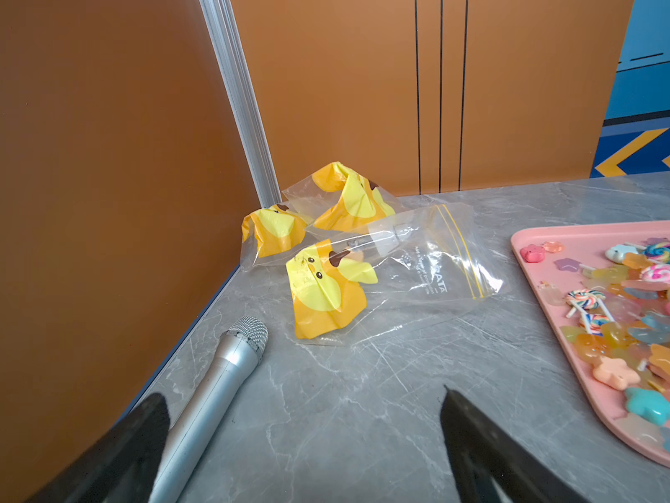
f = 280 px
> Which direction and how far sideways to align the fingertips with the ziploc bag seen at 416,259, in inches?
Approximately 3.9 inches right.
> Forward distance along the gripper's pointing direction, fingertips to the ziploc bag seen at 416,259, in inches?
Approximately 6.3 inches.
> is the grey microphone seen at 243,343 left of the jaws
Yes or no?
Yes
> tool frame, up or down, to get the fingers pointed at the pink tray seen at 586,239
In the gripper's frame, the vertical direction toward the pink tray seen at 586,239 is down.
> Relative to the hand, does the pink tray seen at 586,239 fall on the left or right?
right
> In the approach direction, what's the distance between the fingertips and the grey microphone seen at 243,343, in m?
Something like 0.145 meters.
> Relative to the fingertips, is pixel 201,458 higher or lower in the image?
In the image, pixel 201,458 appears lower than the fingertips.
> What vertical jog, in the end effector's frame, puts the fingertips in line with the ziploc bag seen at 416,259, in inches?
In the tool frame, the vertical correction needed to align with the ziploc bag seen at 416,259 is 1.4 inches down.
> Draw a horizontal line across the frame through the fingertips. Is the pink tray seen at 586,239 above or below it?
The pink tray seen at 586,239 appears above the fingertips in the frame.
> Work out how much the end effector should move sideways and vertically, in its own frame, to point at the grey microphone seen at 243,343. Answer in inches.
It's 2.4 inches left and 4.6 inches down in the gripper's frame.
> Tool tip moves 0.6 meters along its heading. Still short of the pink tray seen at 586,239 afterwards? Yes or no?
No
